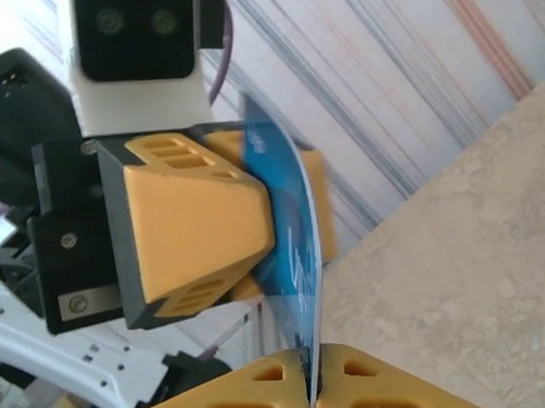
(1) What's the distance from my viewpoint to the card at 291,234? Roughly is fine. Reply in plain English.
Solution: The distance between the lens and the card at 291,234 is 11 centimeters.
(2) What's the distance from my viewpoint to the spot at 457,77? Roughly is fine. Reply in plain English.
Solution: The distance between the lens and the spot at 457,77 is 69 centimeters.
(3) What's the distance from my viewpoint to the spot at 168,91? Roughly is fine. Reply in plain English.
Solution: The distance between the lens and the spot at 168,91 is 19 centimeters.
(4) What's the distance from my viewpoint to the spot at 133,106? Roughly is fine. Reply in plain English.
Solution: The distance between the lens and the spot at 133,106 is 18 centimeters.
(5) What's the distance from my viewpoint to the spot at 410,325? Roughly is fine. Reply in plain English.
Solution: The distance between the lens and the spot at 410,325 is 50 centimeters.
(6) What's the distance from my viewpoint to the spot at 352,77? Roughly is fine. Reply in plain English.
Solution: The distance between the lens and the spot at 352,77 is 69 centimeters.
